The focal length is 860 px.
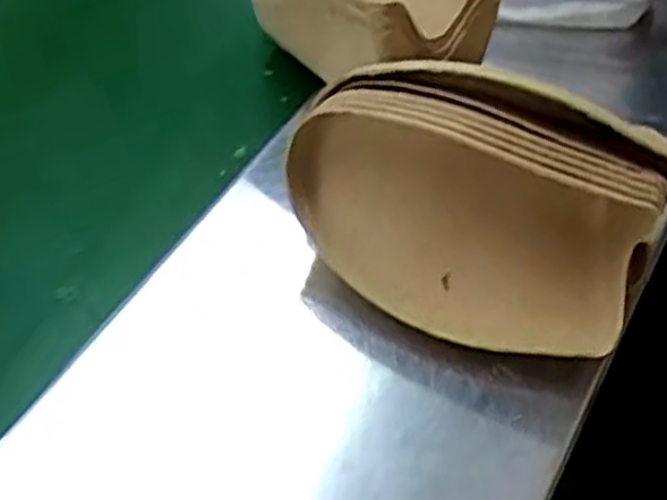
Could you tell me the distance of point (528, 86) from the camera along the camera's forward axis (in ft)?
1.388

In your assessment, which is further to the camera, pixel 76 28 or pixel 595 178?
pixel 76 28

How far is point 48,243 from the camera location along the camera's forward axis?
52.6 centimetres

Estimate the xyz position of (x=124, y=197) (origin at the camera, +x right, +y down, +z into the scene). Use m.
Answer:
(-0.134, -0.034, 0.555)

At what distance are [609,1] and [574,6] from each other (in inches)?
0.96

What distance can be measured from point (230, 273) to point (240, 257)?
0.011m

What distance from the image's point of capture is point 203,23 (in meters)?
0.885

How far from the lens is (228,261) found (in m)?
0.520

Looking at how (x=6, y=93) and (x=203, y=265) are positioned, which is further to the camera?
(x=6, y=93)

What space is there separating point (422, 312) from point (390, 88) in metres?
0.118

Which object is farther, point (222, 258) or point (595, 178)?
point (222, 258)

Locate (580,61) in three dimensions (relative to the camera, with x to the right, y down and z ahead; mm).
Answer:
(171, -131, 590)

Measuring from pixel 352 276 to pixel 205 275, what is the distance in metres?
0.111

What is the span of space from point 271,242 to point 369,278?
113 mm

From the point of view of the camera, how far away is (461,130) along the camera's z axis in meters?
0.397

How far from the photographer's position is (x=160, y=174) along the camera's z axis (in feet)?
1.886

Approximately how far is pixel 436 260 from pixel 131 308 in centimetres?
16.7

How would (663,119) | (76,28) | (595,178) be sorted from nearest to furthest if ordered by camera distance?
1. (595,178)
2. (663,119)
3. (76,28)

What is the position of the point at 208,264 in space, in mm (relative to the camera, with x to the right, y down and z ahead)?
(-74, 8, 511)

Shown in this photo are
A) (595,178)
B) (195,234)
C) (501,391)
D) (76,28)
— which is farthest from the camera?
(76,28)

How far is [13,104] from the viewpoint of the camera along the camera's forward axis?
1495mm

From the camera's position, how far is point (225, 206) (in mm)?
506

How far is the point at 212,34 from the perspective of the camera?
0.876m
